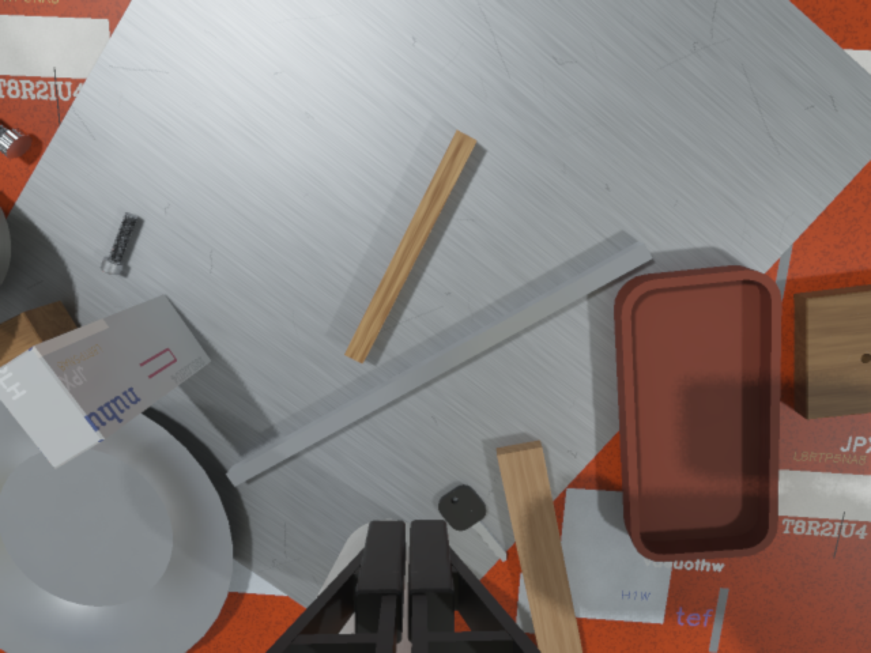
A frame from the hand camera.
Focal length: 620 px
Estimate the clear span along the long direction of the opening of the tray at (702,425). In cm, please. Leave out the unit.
13.9
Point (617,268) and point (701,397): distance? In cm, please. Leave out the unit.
8.0
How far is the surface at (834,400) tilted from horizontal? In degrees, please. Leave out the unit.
0
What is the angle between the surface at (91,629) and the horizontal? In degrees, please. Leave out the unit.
23
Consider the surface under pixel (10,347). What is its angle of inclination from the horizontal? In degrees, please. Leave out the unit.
0
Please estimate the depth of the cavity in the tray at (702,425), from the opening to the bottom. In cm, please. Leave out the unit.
1.2
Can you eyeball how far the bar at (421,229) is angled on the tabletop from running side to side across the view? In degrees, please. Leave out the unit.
63
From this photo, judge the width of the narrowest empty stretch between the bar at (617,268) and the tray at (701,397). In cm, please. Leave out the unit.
0.6
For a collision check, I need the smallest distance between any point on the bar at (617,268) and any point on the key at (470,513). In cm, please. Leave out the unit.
6.1
